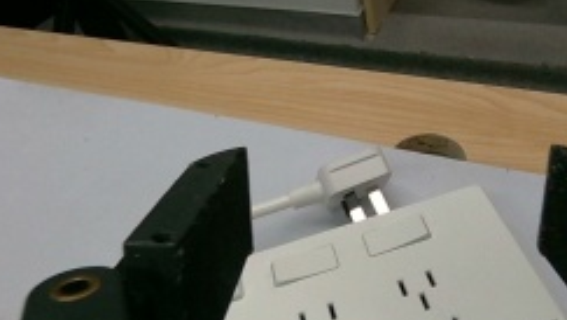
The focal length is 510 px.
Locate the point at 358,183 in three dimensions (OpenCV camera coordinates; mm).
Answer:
(38, 12, 252)

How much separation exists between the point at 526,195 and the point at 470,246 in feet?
0.213

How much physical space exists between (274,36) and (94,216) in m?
1.410

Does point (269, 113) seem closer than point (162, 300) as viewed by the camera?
No

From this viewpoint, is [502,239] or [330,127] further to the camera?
[330,127]

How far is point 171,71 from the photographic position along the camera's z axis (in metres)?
0.470

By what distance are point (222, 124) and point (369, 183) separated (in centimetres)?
14.1

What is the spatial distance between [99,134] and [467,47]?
48.64 inches

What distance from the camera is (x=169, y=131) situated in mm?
371

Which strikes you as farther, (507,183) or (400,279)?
(507,183)

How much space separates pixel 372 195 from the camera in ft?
0.868

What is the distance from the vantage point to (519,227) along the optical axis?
0.244m

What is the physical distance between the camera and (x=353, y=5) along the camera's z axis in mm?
1499

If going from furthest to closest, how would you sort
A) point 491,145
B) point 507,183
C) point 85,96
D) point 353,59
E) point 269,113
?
1. point 353,59
2. point 85,96
3. point 269,113
4. point 491,145
5. point 507,183

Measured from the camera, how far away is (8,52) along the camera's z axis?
0.567m

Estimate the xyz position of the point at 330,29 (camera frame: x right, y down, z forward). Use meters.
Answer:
(0.150, -0.410, 1.579)

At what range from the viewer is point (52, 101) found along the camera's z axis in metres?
0.435

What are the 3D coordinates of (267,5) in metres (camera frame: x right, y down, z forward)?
(-0.047, -0.491, 1.627)

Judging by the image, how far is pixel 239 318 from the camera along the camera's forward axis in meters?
0.221

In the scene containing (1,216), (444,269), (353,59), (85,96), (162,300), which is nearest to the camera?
(162,300)

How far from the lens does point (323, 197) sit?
264 mm

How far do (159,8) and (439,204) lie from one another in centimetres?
174.8

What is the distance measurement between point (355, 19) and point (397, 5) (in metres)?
0.207
